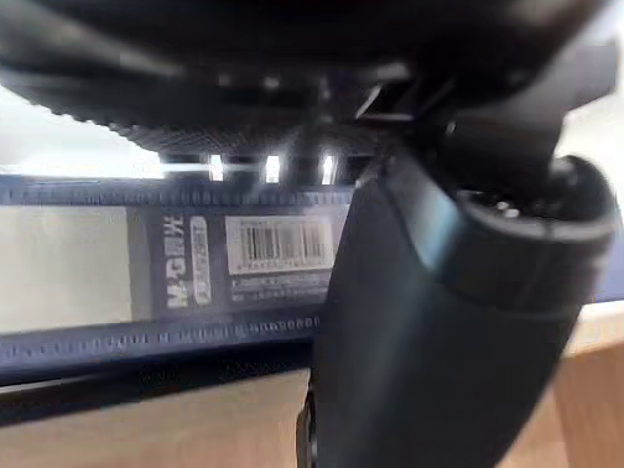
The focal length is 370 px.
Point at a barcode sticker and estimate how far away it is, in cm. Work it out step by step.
Position in the image: (276, 248)
Edge pixels: (278, 215), (281, 272)
Apparent size = √((281 - 278)² + (272 - 215)²) = 57 px
Actual size ≈ 1.3 cm
Depth = focal length · actual size / apparent size = 370 · 1.3 / 57 = 8.4 cm
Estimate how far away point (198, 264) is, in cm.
8.1
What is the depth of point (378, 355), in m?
0.053
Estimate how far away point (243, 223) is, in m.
0.085
